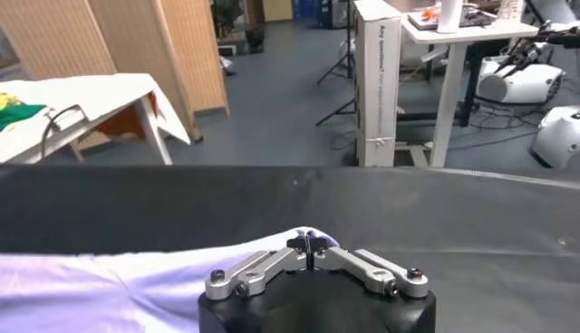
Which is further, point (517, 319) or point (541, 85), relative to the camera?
point (541, 85)

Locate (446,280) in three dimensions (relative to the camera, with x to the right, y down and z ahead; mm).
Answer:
(143, 104, 278)

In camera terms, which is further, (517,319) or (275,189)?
(275,189)

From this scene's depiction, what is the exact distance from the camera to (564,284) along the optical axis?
0.264 m

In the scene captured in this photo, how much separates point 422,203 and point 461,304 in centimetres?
12.8

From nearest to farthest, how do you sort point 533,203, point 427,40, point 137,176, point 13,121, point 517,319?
point 517,319
point 533,203
point 137,176
point 13,121
point 427,40

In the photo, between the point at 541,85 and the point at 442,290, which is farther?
the point at 541,85

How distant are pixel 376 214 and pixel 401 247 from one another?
0.053 m

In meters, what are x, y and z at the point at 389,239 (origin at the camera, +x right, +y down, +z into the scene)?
(0.104, 0.075, 0.324)

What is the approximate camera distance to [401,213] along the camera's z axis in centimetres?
35.2

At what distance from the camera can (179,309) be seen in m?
0.278

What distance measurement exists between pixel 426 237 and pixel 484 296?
7.4cm

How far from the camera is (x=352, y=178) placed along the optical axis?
413 mm

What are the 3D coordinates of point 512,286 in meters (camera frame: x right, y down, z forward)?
(0.197, 0.105, 0.267)

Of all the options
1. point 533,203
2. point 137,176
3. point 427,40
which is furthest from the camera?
point 427,40

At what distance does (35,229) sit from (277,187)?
33.5cm

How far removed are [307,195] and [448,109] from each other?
1.170 meters

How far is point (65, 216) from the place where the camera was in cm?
42.2

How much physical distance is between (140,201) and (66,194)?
5.50 inches

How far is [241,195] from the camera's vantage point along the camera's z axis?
414 mm

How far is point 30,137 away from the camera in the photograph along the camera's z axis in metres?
0.689

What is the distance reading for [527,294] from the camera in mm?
260

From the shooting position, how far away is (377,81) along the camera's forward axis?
112.7 cm
